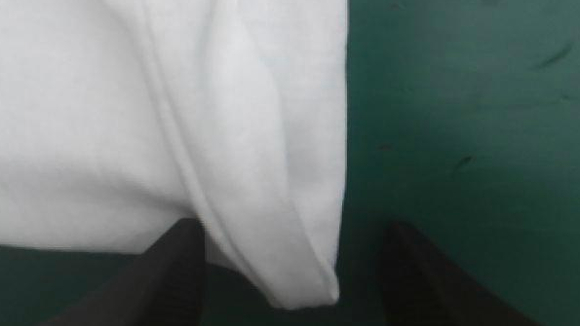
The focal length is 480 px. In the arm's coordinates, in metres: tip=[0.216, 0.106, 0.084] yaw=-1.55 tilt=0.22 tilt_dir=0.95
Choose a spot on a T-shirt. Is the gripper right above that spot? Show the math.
T-shirt: at (299, 277)
Where the gripper would land: (293, 254)
Offset right in the image: about 0.003 m
Offset up in the image: about -0.003 m
Image right, in the arm's axes = (cos(yaw), sin(yaw)) = (cos(-1.55), sin(-1.55)) = (0.021, -1.000)
Image up, in the arm's axes = (-sin(yaw), cos(yaw)) = (1.000, 0.021)
Move = offset right * image right + offset up * image up = 0.003 * (0.021, -1.000) + (-0.003) * (1.000, 0.021) = (-0.003, -0.003) m
Goal = tip + move = (0.216, 0.106) + (-0.003, -0.003) = (0.213, 0.103) m
Length of the move = sqrt((-0.003)^2 + (-0.003)^2) = 0.004 m
Lined up (within 0.02 m)? 0.004 < 0.02, so yes
